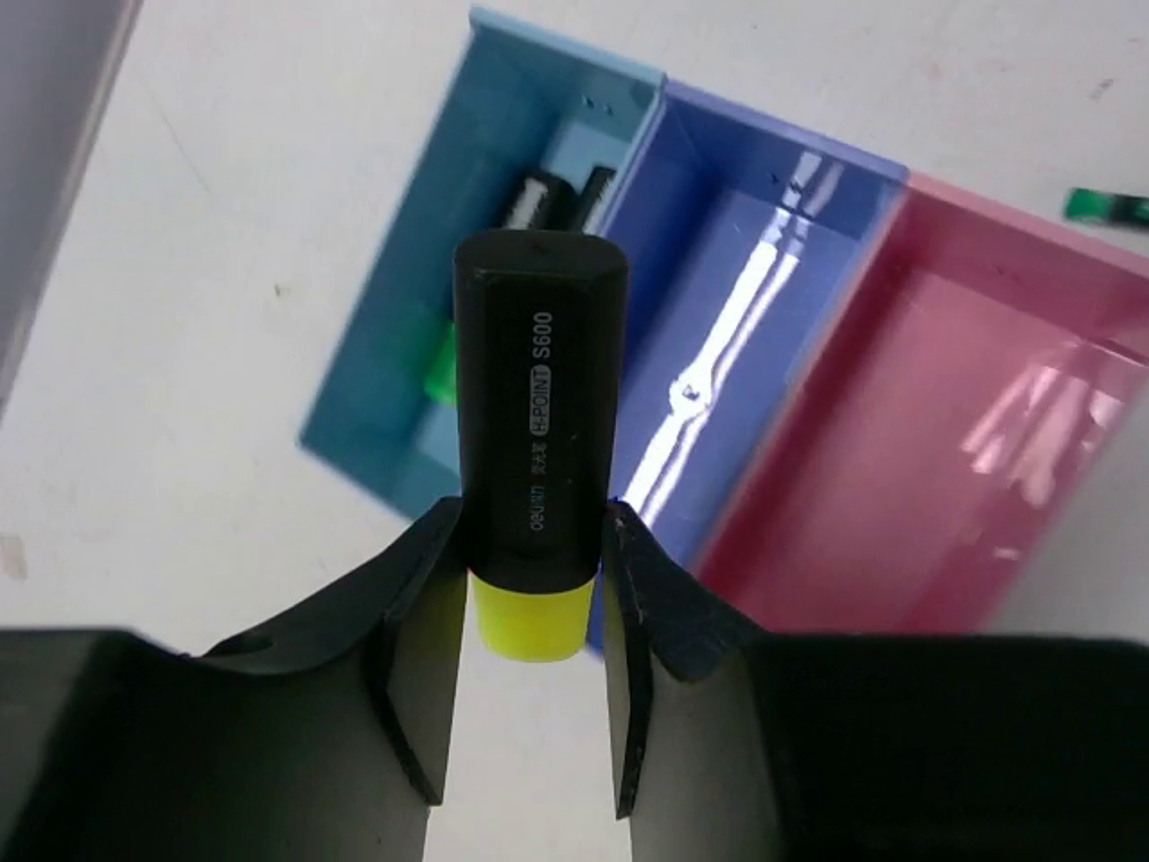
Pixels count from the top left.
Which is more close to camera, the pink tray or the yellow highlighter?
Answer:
yellow highlighter
